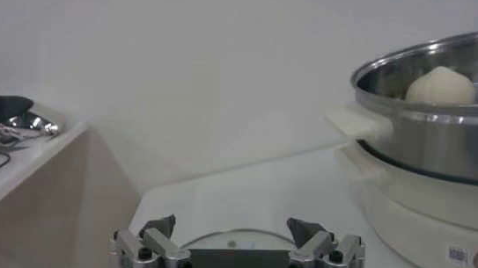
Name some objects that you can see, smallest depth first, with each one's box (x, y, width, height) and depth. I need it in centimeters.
1. white steamed bun: [406, 66, 68, 38], 36.7 cm
2. clear glass lid: [182, 228, 114, 22], 46.8 cm

